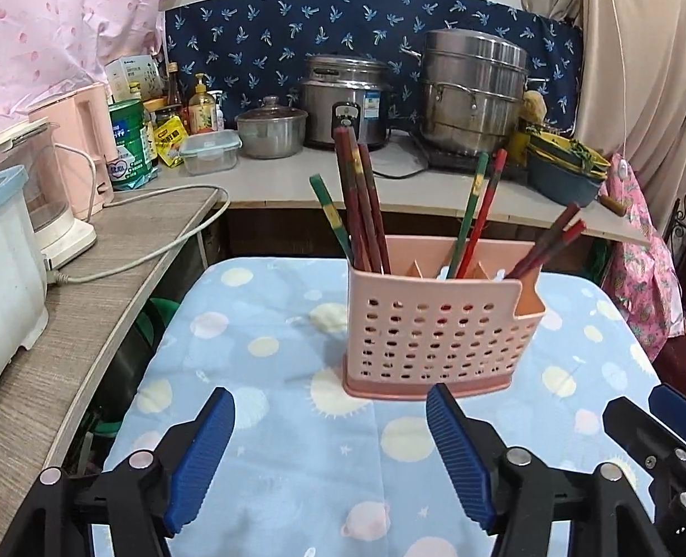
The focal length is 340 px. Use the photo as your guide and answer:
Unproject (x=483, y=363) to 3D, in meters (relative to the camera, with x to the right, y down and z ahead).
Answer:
(0.137, 0.080, 0.305)

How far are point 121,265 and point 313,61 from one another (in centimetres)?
69.8

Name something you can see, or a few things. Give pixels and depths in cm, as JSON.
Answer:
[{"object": "pink perforated basket", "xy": [439, 335], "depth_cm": 27.7}, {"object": "bench", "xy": [283, 500], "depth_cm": 23.5}]

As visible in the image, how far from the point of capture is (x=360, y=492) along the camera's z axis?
0.800 ft

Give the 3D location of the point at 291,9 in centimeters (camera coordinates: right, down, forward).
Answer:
(-15.1, -85.8, 83.4)

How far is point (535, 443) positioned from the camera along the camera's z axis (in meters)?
0.273

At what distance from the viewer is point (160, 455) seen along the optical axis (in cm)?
7.1

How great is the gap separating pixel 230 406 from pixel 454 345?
226mm

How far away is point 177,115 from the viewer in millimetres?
807

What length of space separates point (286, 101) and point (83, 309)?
0.991m

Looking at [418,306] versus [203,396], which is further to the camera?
[203,396]

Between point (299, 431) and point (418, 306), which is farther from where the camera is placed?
point (299, 431)

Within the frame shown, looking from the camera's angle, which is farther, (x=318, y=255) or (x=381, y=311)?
(x=318, y=255)

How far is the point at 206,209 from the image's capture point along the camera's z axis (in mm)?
532

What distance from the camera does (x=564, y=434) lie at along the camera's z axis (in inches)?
10.89

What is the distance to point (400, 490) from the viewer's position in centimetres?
24.5

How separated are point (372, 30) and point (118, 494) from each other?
1.184 metres

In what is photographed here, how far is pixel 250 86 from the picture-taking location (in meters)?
1.021
